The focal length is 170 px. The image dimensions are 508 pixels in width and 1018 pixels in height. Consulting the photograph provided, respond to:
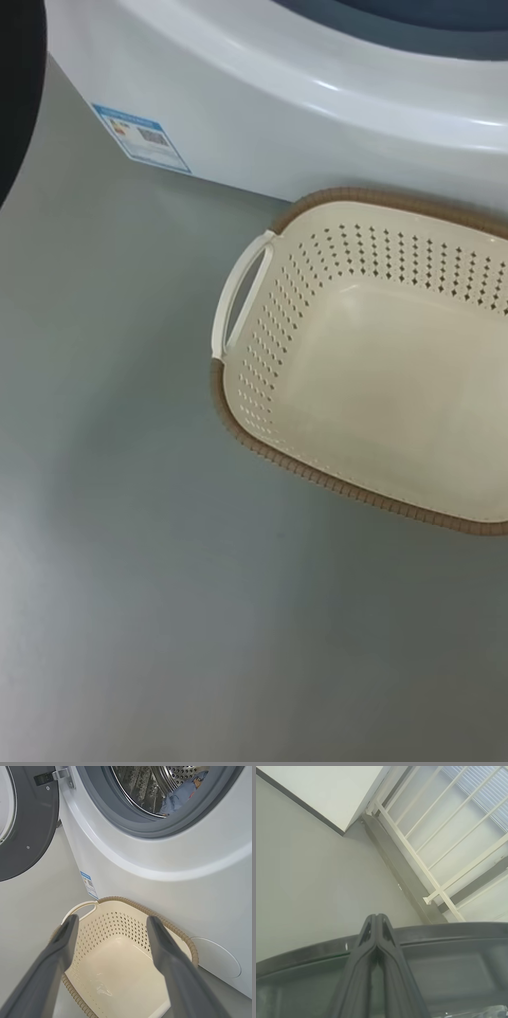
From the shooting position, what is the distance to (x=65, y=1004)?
370mm

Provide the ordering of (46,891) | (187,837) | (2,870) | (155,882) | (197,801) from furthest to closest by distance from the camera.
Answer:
(46,891) > (2,870) > (155,882) > (187,837) > (197,801)

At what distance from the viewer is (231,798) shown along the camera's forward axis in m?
0.196

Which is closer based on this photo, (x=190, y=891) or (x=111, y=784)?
(x=190, y=891)

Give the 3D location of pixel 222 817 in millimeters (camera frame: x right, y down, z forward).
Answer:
(113, -88, 212)

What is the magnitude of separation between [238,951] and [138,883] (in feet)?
0.674

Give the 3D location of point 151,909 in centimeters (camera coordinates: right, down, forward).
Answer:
(5.6, 4.0, 39.3)

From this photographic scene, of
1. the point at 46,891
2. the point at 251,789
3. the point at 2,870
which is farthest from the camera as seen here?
the point at 46,891

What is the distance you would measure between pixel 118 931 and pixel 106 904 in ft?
0.314

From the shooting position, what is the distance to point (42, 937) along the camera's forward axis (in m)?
0.536

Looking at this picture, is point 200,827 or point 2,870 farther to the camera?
point 2,870

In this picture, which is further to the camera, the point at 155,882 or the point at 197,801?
the point at 155,882

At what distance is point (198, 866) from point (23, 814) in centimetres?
37.5

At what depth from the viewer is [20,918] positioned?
62.1 cm

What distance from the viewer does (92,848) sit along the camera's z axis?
43.3cm

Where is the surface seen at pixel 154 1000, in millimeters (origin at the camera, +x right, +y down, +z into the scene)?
(59, 229, 368)

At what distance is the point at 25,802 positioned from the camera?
346 millimetres

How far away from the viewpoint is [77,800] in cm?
39.8

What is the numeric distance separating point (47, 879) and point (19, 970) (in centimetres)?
47.6

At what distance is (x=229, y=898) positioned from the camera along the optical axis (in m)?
0.243

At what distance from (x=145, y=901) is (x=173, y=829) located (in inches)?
6.87

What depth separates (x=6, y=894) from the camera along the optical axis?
0.762 meters

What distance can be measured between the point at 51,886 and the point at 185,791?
65.4cm
